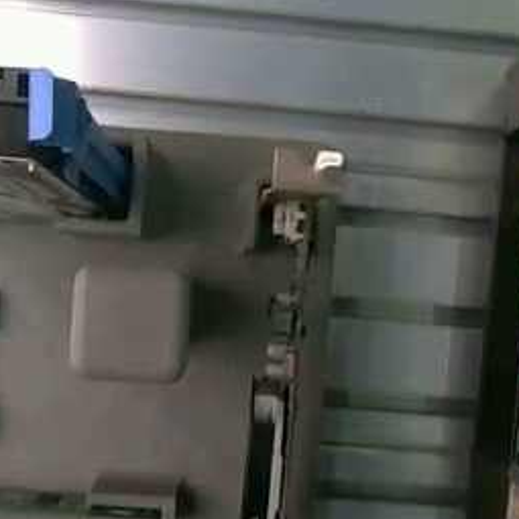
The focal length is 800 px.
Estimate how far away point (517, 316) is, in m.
0.336
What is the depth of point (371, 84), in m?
0.347
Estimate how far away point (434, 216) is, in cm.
35.1
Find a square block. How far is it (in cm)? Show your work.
Pixel: (129, 330)
Endpoints: (73, 321), (188, 327)
Size in the image = sqrt((188 - 73)**2 + (327 - 321)**2) = 115 px
Real size ~ 2.9 cm
Distance = focal length * real size / size in the image = 800 * 2.9 / 115 = 20.2 cm
